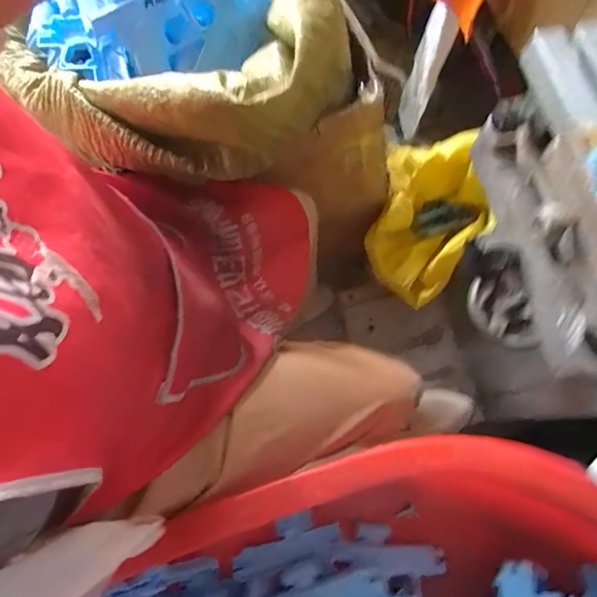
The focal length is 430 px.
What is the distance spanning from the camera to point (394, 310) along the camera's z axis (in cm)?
99.9

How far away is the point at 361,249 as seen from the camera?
2.823ft

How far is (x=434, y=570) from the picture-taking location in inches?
21.74

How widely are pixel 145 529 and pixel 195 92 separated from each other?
0.38 meters

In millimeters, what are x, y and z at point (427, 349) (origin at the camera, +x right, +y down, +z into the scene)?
(305, 121, 1025)

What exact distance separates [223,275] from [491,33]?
914 millimetres

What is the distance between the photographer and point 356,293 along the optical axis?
103.5cm

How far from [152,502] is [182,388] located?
0.13 metres

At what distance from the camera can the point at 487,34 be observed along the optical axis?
1.01 metres

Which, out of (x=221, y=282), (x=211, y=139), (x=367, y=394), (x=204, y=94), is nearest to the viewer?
(x=204, y=94)

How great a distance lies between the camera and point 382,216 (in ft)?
2.78

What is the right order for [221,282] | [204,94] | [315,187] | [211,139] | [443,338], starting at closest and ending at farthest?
1. [204,94]
2. [211,139]
3. [221,282]
4. [315,187]
5. [443,338]

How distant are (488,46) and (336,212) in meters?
0.60

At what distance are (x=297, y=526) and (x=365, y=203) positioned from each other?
53.0 cm

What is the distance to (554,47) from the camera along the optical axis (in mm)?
278

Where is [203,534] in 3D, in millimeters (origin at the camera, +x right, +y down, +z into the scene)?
(-97, 240, 441)

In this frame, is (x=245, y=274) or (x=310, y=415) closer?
(x=310, y=415)

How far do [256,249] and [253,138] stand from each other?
196 mm

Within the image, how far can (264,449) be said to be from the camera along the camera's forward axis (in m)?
0.46

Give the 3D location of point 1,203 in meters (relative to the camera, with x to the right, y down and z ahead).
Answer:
(-0.143, -0.046, 0.209)

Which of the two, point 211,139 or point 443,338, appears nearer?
point 211,139

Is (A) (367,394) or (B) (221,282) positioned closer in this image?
(A) (367,394)

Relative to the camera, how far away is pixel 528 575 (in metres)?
0.49
